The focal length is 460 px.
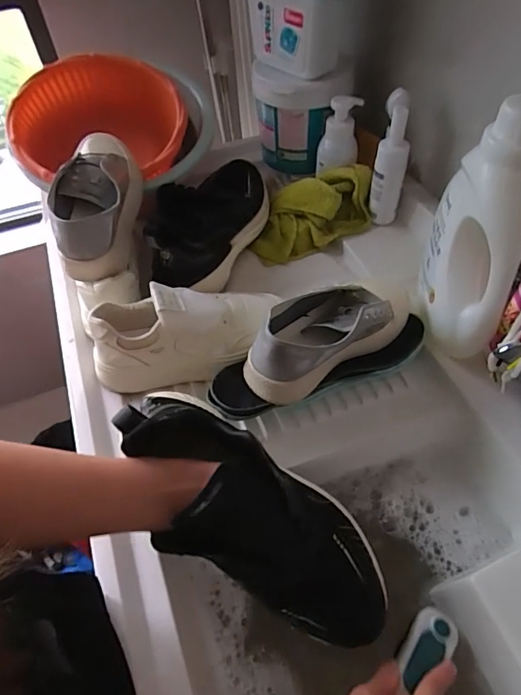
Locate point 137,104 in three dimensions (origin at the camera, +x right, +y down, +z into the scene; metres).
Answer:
(-0.220, -0.434, 0.816)

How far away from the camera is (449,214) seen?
1.724 feet

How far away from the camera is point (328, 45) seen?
73.1 centimetres

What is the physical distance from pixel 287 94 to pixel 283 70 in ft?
0.12

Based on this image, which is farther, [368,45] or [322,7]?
[368,45]

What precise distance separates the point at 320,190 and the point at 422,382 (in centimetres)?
37.2

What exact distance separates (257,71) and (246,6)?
94 mm

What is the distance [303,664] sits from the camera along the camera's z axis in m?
0.47

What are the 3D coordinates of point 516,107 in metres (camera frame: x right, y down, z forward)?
(0.232, -0.218, 0.413)

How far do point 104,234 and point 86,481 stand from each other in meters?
0.33

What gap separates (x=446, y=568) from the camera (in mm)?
506

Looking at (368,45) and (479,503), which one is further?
(368,45)

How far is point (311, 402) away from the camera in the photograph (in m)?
0.57

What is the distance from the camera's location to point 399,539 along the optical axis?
0.53 meters

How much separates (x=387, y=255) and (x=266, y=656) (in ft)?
1.89

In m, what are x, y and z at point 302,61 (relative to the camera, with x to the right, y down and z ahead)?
(0.068, -0.461, 0.736)

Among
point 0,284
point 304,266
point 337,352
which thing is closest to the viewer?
point 337,352

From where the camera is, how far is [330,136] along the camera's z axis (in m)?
0.76

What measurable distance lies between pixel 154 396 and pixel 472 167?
16.43 inches

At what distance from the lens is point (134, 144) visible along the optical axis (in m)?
0.87

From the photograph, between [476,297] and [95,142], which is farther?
[95,142]

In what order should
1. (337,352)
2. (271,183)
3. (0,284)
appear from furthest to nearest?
(0,284)
(271,183)
(337,352)

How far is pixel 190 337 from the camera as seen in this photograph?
55.1 centimetres
